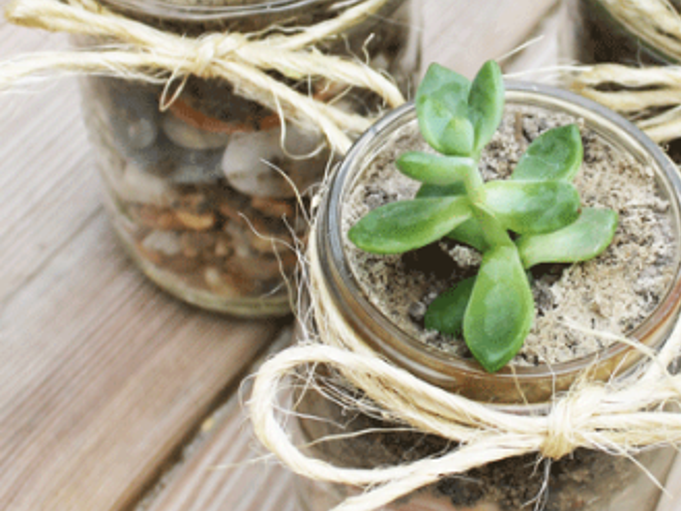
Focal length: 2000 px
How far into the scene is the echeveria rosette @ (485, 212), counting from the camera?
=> About 35.5 cm
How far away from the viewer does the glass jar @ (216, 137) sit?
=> About 43.4 cm
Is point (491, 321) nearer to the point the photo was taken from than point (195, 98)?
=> Yes
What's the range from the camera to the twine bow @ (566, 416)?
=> About 35.2 cm
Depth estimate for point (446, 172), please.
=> About 35.3 cm
